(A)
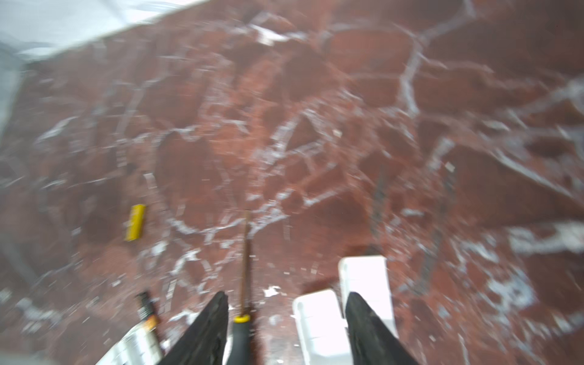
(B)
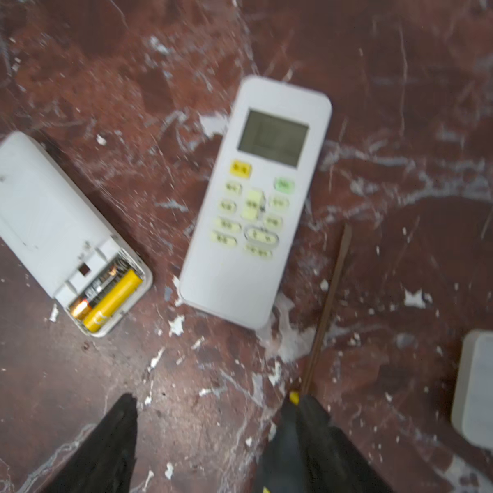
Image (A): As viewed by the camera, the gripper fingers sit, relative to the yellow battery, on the right.
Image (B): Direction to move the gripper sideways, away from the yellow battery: right.
